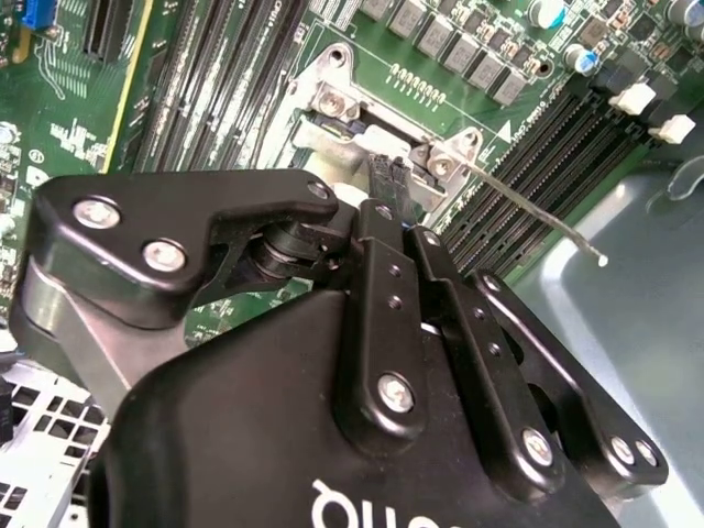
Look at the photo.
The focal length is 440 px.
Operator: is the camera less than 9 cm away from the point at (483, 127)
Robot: No.
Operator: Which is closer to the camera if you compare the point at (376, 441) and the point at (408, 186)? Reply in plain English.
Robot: The point at (376, 441) is in front.
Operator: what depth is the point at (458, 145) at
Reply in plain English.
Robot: It's roughly 16.0 cm from the lens.
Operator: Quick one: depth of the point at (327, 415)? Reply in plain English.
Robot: About 6.7 cm from the camera.
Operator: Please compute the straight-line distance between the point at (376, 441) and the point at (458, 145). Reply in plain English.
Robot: It comes to 12.4 cm.
